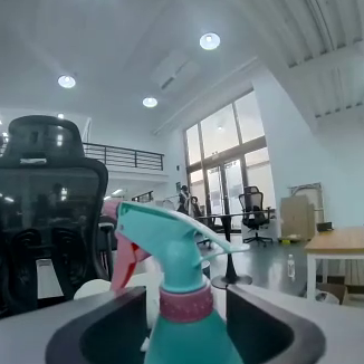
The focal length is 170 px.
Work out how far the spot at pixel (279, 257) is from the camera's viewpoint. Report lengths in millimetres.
Roughly 2401 millimetres.

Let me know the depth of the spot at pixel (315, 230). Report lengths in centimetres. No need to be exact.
About 297 centimetres.

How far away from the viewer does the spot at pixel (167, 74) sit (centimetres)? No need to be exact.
The depth is 458 centimetres.

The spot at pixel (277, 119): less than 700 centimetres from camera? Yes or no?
Yes

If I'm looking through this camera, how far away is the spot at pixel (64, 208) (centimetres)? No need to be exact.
The spot at pixel (64, 208) sits about 58 centimetres away.

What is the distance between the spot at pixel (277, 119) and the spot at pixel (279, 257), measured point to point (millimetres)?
Estimated: 3336 millimetres.

